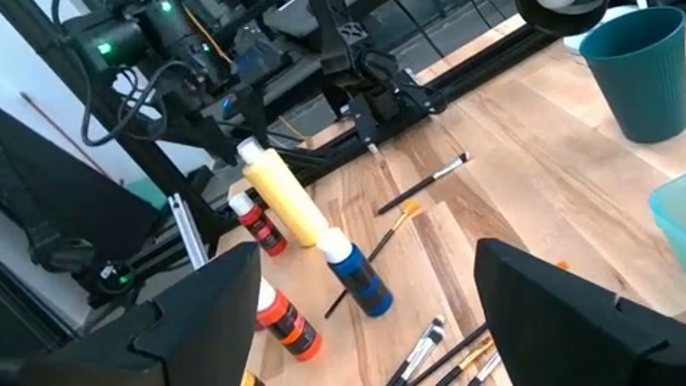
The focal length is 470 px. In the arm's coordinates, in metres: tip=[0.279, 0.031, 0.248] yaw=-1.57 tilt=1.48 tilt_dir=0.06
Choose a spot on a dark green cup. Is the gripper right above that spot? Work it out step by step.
Dark green cup: pixel (640, 62)
Going straight down, the gripper lands: below the image
Error right in the image ≈ 0.197 m
Error up in the image ≈ 0.302 m
Image right, in the arm's axes = (cos(yaw), sin(yaw)) = (cos(-1.57), sin(-1.57)) = (0.001, -1.000)
Image up, in the arm's axes = (-sin(yaw), cos(yaw)) = (1.000, 0.001)
Move = error right × image right + error up × image up = 0.197 × (0.001, -1.000) + 0.302 × (1.000, 0.001) = (0.302, -0.197) m
New position = tip + move = (0.279, 0.031) + (0.302, -0.197) = (0.581, -0.166) m
Distance to move = √(0.302² + (-0.197)²) = 0.361 m
Lined up (within 0.02 m)? 0.361 ≥ 0.02, so no
